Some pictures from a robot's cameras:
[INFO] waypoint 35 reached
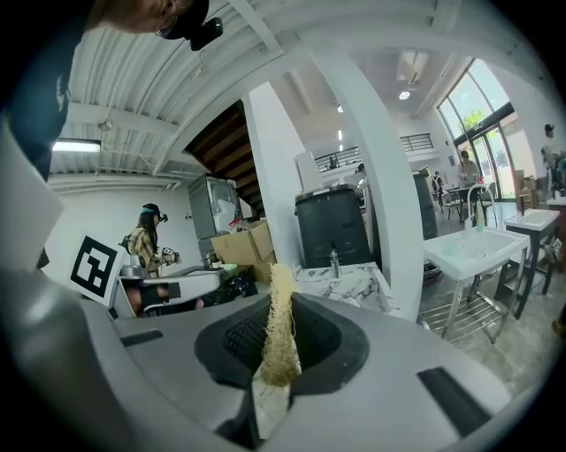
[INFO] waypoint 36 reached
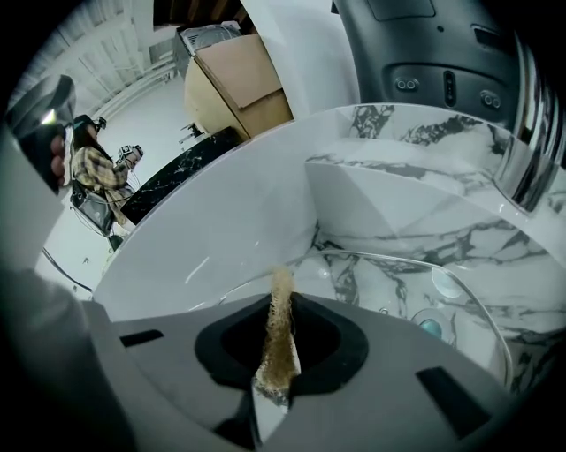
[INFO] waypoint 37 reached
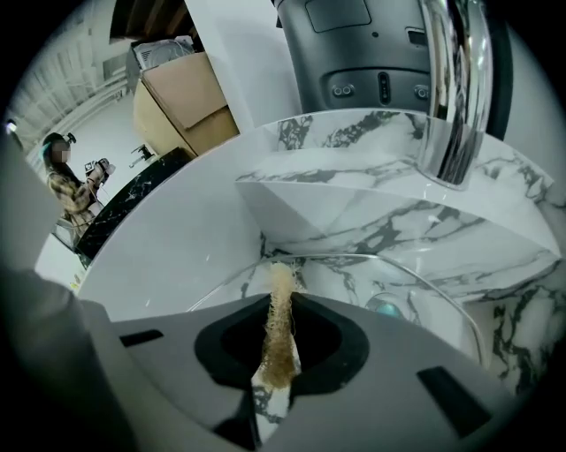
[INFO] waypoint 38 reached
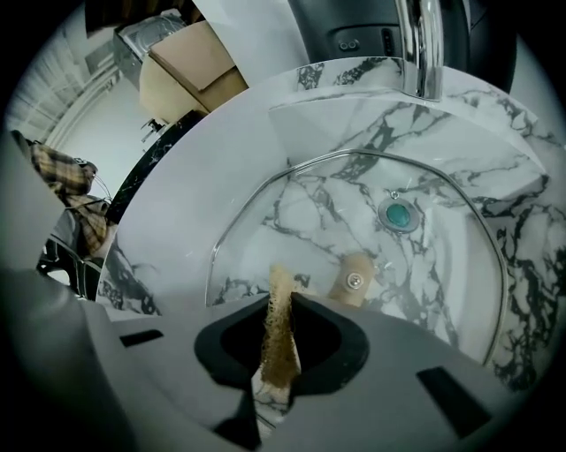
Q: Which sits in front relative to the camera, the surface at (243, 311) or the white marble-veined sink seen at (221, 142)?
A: I'd say the surface at (243, 311).
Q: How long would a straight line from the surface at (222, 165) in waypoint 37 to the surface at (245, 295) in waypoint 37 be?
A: Just about 17.1 cm.
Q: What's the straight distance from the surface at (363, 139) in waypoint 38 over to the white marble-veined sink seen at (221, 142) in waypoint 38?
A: Close to 17.0 cm.
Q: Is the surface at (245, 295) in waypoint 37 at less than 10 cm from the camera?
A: No.
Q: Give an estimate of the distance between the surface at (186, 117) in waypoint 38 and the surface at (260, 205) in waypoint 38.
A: roughly 51.6 cm
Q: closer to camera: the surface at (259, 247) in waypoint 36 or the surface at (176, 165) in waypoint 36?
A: The surface at (259, 247) in waypoint 36 is closer to the camera.
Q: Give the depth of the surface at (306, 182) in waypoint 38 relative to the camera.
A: Roughly 23.7 cm from the viewpoint.
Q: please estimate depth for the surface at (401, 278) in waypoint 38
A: It's about 11.7 cm away.
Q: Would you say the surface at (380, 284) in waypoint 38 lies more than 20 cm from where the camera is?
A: No.
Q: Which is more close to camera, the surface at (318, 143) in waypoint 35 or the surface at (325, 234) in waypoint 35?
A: I'd say the surface at (325, 234) in waypoint 35.
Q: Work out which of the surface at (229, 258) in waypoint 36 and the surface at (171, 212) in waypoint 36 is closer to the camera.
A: That would be the surface at (171, 212) in waypoint 36.
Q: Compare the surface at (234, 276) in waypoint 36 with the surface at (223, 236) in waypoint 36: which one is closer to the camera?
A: The surface at (223, 236) in waypoint 36.
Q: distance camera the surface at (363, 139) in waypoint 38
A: Roughly 13.2 cm.
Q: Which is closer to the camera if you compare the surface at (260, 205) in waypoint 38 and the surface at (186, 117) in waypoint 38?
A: The surface at (260, 205) in waypoint 38, I think.
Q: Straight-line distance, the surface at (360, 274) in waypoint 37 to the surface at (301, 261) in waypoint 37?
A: Close to 8.2 cm.
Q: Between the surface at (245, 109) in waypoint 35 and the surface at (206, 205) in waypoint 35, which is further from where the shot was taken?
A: The surface at (206, 205) in waypoint 35.
